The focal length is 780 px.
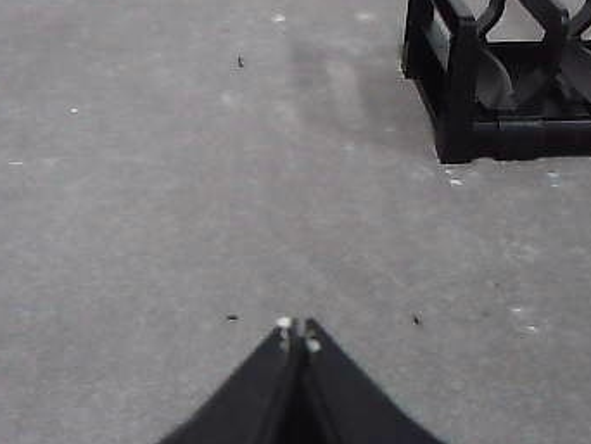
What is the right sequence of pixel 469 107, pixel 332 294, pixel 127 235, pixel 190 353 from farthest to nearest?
pixel 469 107
pixel 127 235
pixel 332 294
pixel 190 353

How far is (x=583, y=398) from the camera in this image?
279mm

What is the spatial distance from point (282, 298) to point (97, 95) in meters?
0.21

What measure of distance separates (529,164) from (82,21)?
33.2cm

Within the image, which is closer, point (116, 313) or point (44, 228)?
point (116, 313)

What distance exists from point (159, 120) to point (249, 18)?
0.538 ft

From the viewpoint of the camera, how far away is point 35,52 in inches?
20.11

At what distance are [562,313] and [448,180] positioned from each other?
0.10 meters

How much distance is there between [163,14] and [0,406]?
368 millimetres

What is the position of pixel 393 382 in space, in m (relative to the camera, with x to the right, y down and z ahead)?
(0.035, 0.058, 0.284)

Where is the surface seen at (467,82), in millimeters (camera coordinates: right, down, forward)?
(85, -69, 384)

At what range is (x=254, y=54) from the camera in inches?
20.25

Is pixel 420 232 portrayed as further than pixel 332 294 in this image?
Yes

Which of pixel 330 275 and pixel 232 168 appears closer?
pixel 330 275

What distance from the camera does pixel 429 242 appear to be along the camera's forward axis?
0.35m

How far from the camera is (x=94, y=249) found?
343 mm

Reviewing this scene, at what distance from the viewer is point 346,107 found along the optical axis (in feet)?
1.49

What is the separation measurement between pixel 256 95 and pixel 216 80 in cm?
3.3

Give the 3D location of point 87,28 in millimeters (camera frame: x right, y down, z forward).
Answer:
(-146, -136, 546)

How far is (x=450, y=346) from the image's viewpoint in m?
0.30

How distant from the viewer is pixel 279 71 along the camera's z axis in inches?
19.37

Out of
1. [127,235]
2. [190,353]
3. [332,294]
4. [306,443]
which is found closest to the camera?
[306,443]

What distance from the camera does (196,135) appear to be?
42.6 cm
